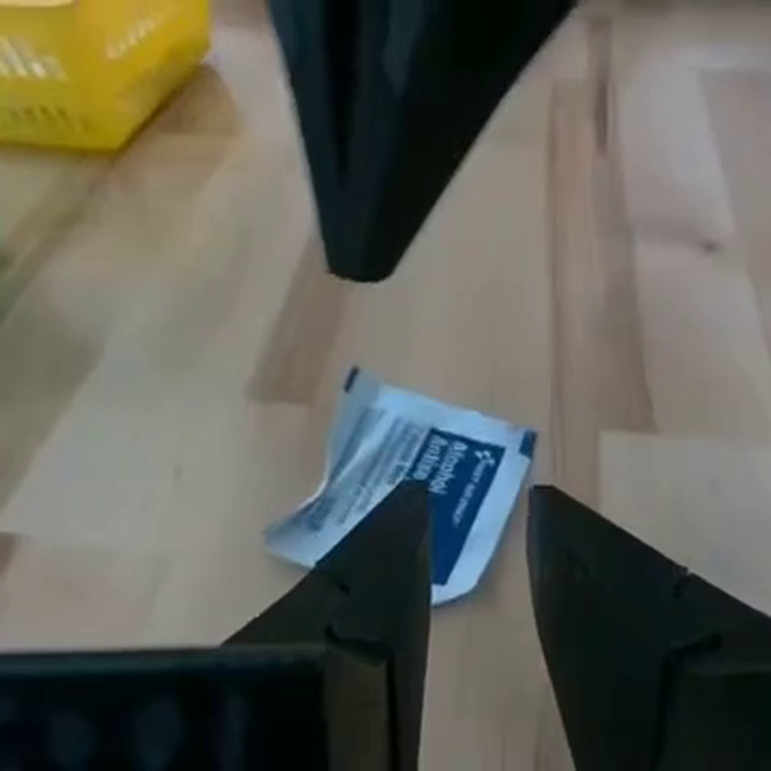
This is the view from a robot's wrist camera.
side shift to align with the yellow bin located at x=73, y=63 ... 0.125 meters left
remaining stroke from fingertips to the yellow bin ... 0.154 meters
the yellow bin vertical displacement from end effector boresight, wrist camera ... 0.080 meters up
